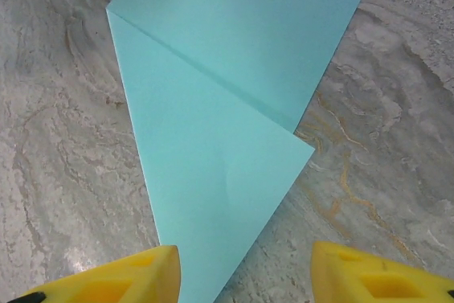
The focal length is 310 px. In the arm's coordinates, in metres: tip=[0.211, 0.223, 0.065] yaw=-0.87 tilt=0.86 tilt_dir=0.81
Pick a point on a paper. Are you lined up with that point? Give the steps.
Paper: at (220, 164)
Going straight down, the gripper lands at: (261, 264)
Gap right in the image ≈ -0.012 m
Gap up in the image ≈ 0.039 m
Image right, in the arm's axes = (cos(yaw), sin(yaw)) = (cos(-0.87), sin(-0.87)) = (0.645, -0.764)
Image up, in the arm's axes = (-sin(yaw), cos(yaw)) = (0.764, 0.645)
Move = gap right * image right + gap up * image up = -0.012 * (0.645, -0.764) + 0.039 * (0.764, 0.645) = (0.022, 0.034) m
Goal = tip + move = (0.211, 0.223) + (0.022, 0.034) = (0.233, 0.257) m
Length of the move = sqrt(0.022^2 + 0.034^2) = 0.040 m
Lined up (within 0.02 m)? 0.040 >= 0.02, so no
